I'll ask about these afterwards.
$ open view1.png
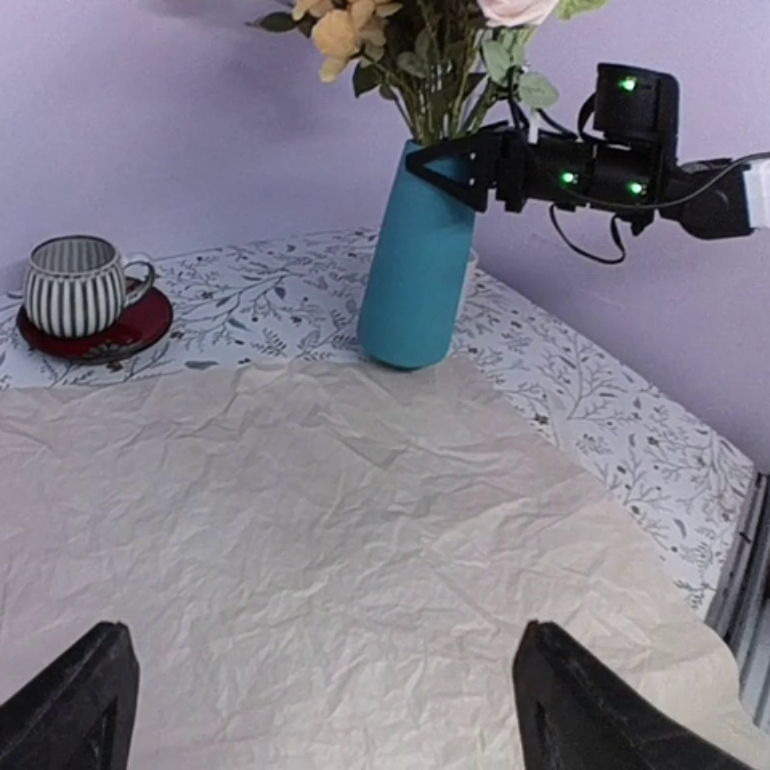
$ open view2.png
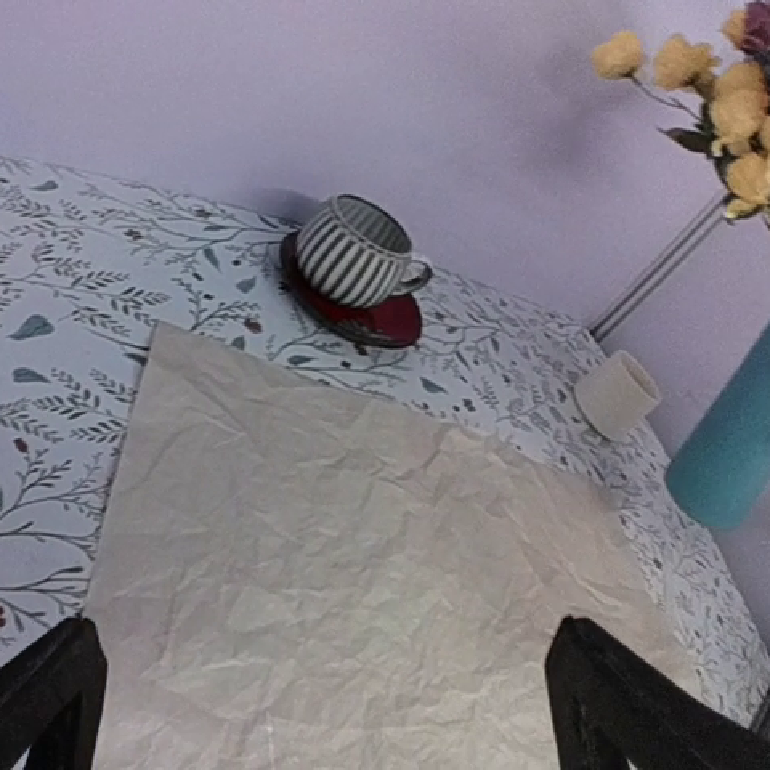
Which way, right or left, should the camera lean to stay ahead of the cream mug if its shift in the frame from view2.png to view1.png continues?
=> left
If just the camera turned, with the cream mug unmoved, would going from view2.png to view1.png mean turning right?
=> yes
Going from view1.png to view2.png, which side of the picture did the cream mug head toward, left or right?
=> right
